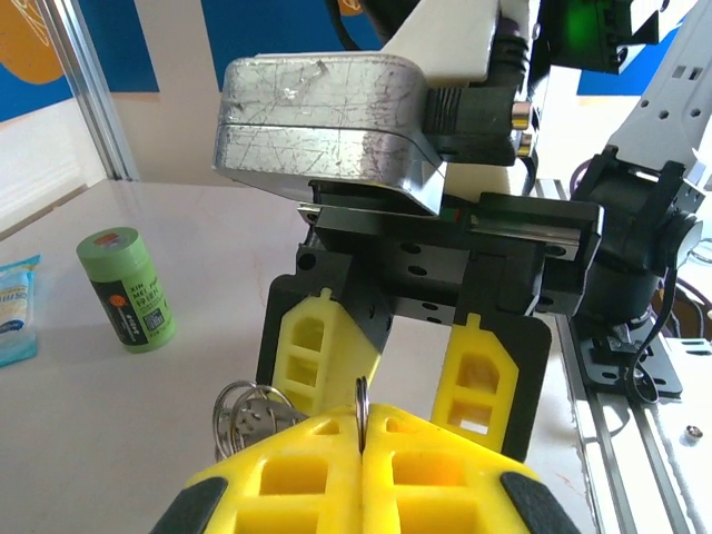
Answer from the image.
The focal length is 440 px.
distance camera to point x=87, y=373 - 15 in
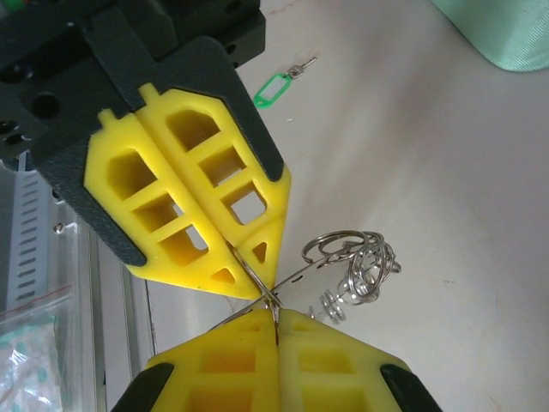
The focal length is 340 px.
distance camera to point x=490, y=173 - 11 in
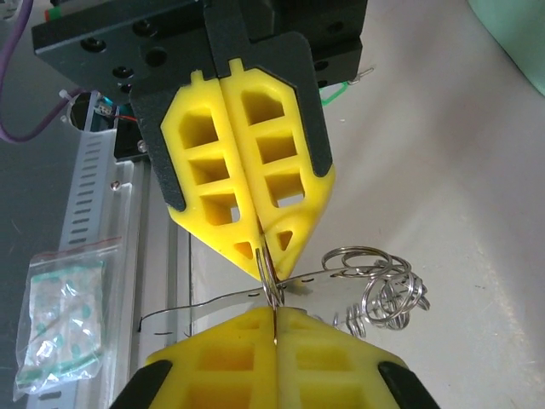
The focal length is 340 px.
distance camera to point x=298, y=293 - 11 in
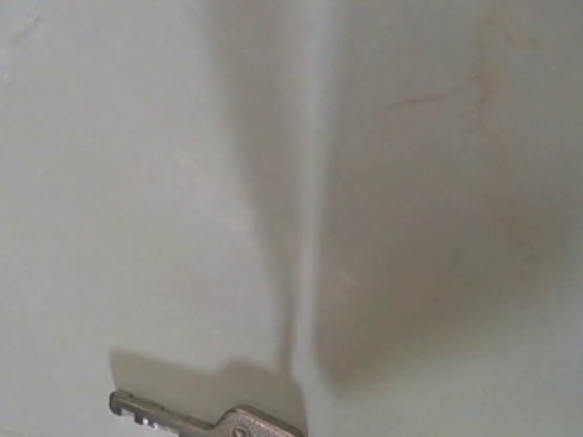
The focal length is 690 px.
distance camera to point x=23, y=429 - 5 in
